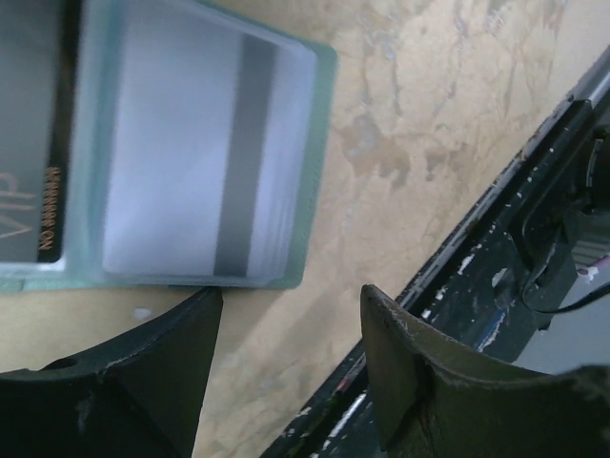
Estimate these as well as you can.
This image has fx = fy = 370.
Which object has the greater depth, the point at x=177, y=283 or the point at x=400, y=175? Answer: The point at x=400, y=175.
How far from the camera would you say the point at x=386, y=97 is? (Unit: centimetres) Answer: 18.2 cm.
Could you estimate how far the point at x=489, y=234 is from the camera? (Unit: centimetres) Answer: 24.5 cm.
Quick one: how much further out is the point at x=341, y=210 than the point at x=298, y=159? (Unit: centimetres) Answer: 2.5 cm.
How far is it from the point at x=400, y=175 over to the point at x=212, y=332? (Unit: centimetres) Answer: 12.4 cm.
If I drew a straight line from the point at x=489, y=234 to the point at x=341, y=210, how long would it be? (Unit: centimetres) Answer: 12.3 cm.
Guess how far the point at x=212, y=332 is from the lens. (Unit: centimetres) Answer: 13.3 cm.
